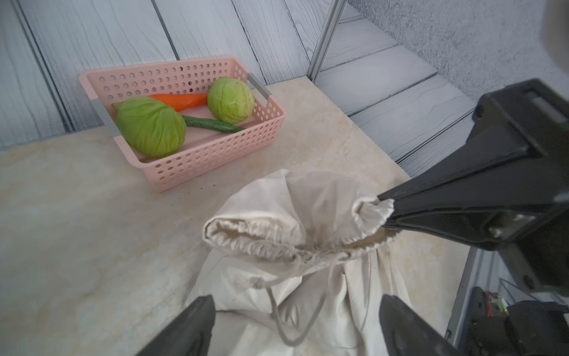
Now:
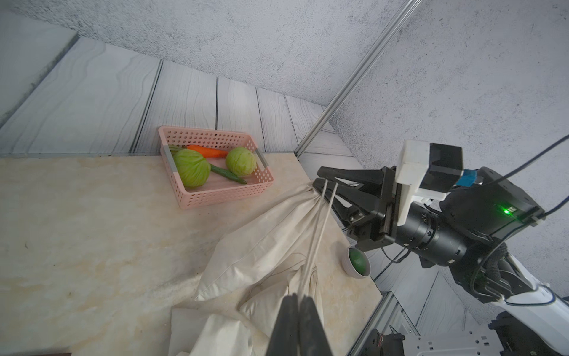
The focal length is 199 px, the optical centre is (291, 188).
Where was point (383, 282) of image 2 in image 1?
hidden
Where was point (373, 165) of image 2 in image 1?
[437, 43]
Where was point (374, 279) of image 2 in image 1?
hidden
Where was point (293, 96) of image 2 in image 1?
out of view
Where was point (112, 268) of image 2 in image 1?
[62, 309]
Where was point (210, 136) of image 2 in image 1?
[175, 73]
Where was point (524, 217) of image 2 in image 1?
moved
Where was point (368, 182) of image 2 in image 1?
moved
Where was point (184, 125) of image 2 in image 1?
[122, 63]
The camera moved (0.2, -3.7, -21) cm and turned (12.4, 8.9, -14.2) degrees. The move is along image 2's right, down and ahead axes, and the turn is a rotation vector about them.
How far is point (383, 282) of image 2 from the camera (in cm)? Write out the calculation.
Match in image 1: hidden, so can't triangulate
Depth by eye ≈ 75.1 cm
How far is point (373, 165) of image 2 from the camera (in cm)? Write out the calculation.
Match in image 1: (437, 43)
Lens distortion: small, but non-square pixels can throw off triangulation
Depth by eye ≈ 82.0 cm
